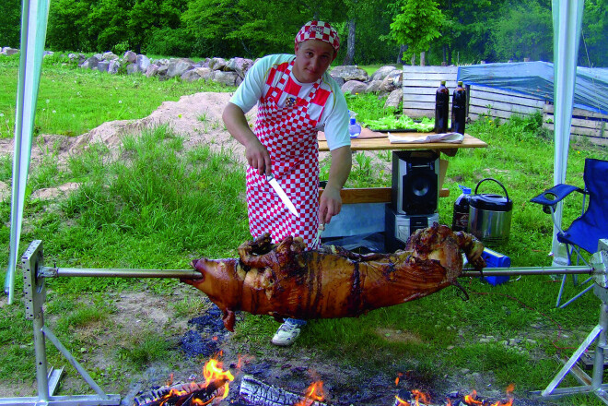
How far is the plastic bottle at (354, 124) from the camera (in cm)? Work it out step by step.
Edge pixels: (354, 111), (354, 138)
True size ≈ 25.6 cm
Size in pixels = 138 - 111 = 27 px
Focal length ≈ 490 px
Distance = focal length · true size / size in pixels = 490 · 25.6 / 27 = 464.6 cm
